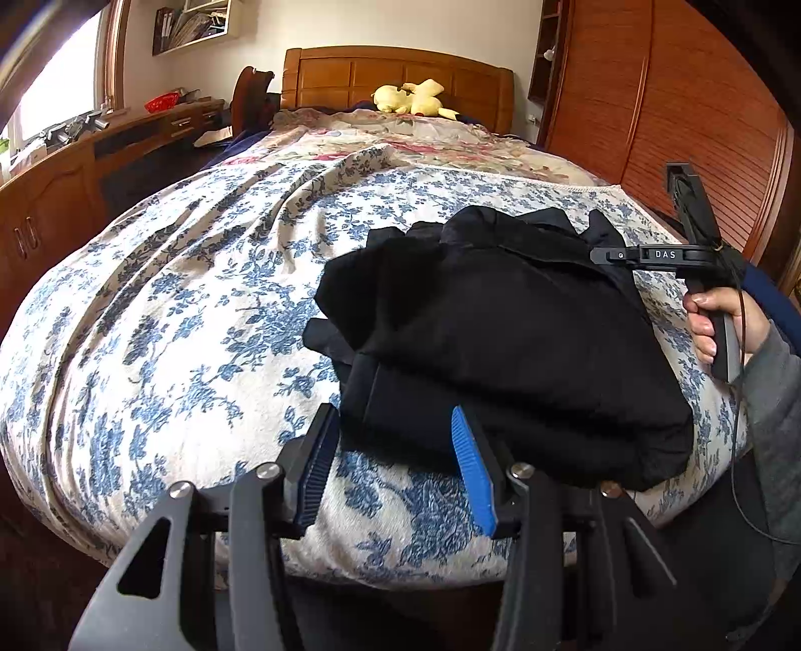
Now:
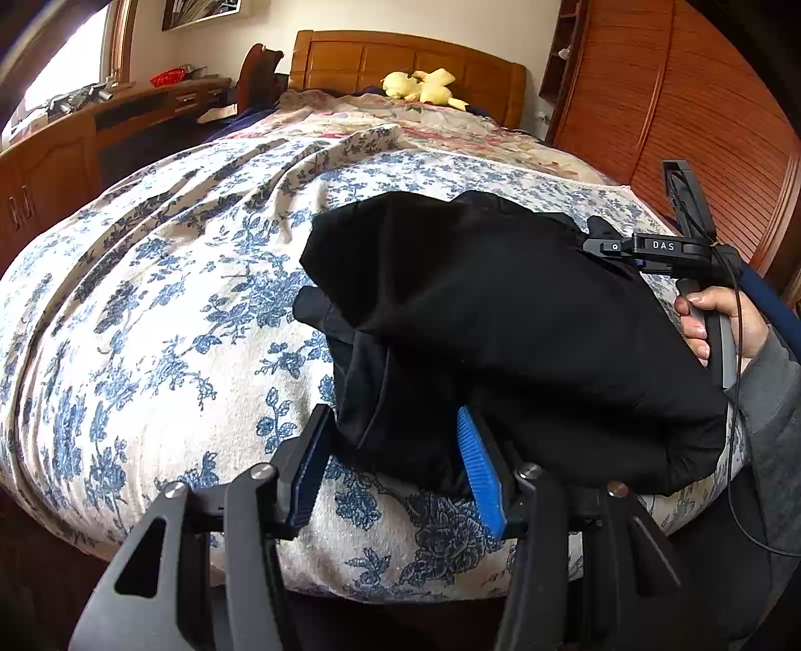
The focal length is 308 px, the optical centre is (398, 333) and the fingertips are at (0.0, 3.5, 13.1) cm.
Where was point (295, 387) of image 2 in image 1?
[308, 405]
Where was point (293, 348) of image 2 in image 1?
[304, 372]
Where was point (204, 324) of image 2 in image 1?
[226, 354]
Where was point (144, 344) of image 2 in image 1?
[171, 373]
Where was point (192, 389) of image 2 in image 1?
[222, 411]
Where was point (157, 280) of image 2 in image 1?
[176, 314]
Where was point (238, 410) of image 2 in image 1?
[263, 426]
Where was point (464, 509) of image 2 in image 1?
[452, 499]
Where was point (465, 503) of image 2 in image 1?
[453, 494]
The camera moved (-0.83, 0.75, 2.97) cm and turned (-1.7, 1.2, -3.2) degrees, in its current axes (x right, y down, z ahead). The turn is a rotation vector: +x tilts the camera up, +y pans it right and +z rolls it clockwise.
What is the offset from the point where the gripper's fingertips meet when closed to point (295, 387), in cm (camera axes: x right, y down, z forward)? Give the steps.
Same point in image 1: (308, 405)
Lens distortion: small
With the camera's turn undone = (308, 405) rotated by (1.7, -1.2, 3.2) degrees = (298, 391)
Shift in y = 391 - 387 = 4 px, too small to triangulate
Estimated depth: about 13.5 cm
Right of the camera: about -4.7 cm
Down from the camera: about 2.5 cm
From the fingertips = (right, down, depth) - fingertips = (-4.7, 2.5, 13.5) - (0.0, 3.5, 13.1) = (-4.7, -1.0, 0.4) cm
Is that point where the fingertips would close? maybe
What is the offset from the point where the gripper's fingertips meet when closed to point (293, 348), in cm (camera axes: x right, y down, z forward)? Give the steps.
Same point in image 1: (304, 372)
Lens distortion: small
With the camera's turn undone = (304, 372) rotated by (1.7, -1.2, 3.2) degrees = (295, 357)
Shift in y = 357 - 348 = 9 px, too small to triangulate
Estimated depth: about 15.5 cm
Right of the camera: about -5.5 cm
Down from the camera: about 0.8 cm
From the fingertips = (right, down, depth) - fingertips = (-5.5, 0.8, 15.5) - (0.0, 3.5, 13.1) = (-5.5, -2.7, 2.4) cm
Is that point where the fingertips would close? no
